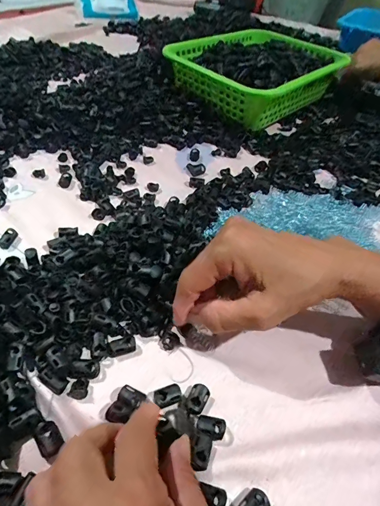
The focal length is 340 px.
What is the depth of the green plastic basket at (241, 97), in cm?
60.4
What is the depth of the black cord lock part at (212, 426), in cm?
24.2
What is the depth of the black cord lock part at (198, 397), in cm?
25.4
